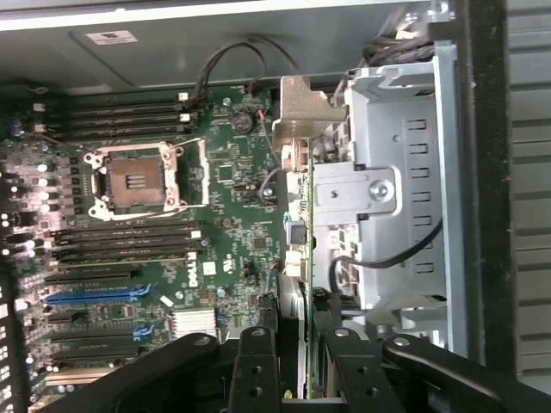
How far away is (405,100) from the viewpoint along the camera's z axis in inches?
10.31

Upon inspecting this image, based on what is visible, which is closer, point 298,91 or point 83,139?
point 298,91

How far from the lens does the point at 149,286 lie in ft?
1.106

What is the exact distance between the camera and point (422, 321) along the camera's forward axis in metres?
0.213

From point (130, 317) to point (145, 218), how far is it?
106 millimetres

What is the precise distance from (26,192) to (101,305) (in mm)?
141

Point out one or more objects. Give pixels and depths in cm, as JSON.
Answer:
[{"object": "gpu", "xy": [304, 110], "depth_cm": 12.4}]

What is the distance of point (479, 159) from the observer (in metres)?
0.197

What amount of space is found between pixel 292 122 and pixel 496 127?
143 mm

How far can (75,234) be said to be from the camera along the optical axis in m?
0.346

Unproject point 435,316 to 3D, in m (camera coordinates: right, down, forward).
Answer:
(0.104, 0.068, 0.217)

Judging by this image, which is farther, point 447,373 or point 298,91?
point 298,91

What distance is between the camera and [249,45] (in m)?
0.252

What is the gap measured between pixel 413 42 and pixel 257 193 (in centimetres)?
19.0

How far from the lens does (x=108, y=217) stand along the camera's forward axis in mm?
346

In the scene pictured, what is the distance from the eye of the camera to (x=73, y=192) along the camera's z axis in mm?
344

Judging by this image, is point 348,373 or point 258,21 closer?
point 348,373

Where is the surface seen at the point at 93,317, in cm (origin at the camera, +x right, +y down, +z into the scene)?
(-19.1, 11.2, 35.4)
